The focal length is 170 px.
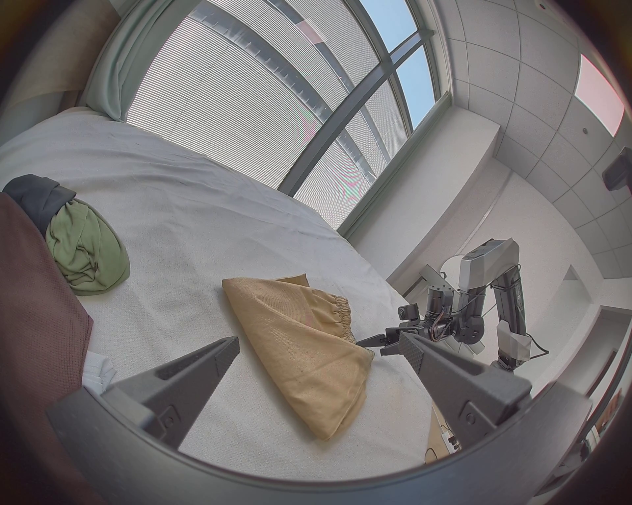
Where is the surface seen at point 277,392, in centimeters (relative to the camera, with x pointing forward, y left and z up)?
(17.2, 4.7, -17.4)

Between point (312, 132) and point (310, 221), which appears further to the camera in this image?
point (312, 132)

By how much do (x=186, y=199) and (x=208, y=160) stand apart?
24.92 inches

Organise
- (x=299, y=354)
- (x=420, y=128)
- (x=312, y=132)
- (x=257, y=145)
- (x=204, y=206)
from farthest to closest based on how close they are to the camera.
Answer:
(x=420, y=128) → (x=312, y=132) → (x=257, y=145) → (x=204, y=206) → (x=299, y=354)

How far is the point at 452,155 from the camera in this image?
5.293 ft

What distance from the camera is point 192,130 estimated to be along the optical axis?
28.71 inches

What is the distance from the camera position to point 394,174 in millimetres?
1944

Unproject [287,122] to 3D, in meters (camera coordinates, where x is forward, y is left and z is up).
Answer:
(1.087, 0.217, 0.991)

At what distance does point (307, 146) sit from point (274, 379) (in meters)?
1.60

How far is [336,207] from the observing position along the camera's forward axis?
1.95 metres

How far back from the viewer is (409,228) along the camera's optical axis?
1882 millimetres

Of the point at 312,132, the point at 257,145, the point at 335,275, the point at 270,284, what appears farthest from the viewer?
the point at 312,132

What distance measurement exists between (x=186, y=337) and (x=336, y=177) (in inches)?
69.59

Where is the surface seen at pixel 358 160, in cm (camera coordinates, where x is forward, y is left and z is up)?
(166.5, -46.1, 98.8)

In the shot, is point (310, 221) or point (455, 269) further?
point (455, 269)

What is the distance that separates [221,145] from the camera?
0.92 metres

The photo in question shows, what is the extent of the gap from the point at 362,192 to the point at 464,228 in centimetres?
167.8

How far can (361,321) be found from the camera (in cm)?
44.8

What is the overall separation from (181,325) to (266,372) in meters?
0.12

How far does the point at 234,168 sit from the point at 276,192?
0.36 m

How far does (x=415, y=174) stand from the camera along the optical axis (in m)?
1.84

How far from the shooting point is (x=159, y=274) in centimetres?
18.4

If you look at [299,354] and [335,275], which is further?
[335,275]
